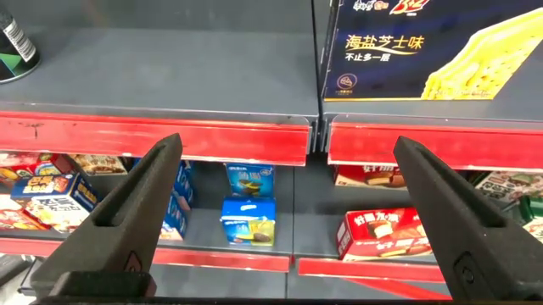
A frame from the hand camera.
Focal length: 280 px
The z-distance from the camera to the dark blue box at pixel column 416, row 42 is 21.6 centimeters.
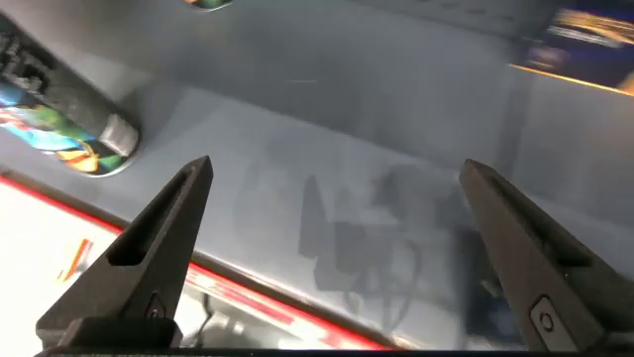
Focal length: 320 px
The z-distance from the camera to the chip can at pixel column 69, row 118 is 23.2 centimeters.
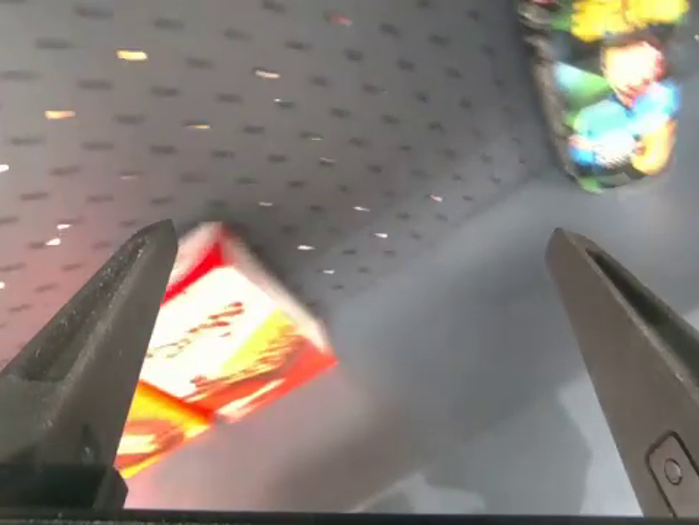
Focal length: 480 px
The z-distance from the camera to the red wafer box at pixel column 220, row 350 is 31.7 centimeters.
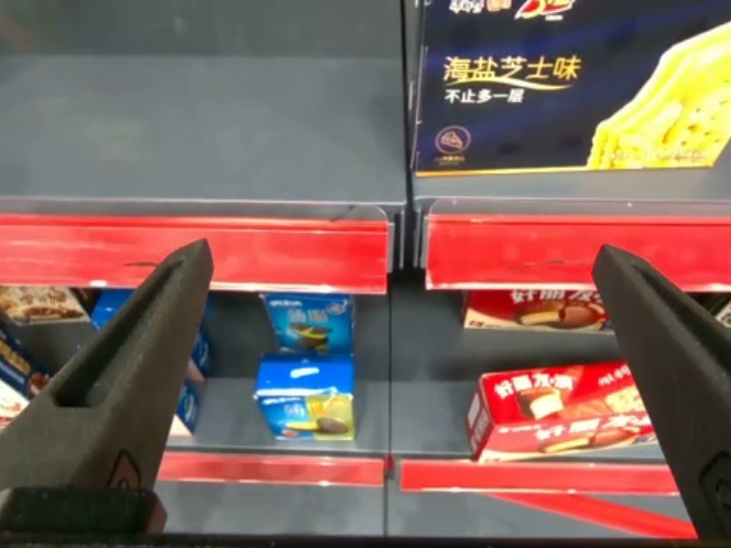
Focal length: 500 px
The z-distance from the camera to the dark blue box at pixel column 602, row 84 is 22.5 centimeters.
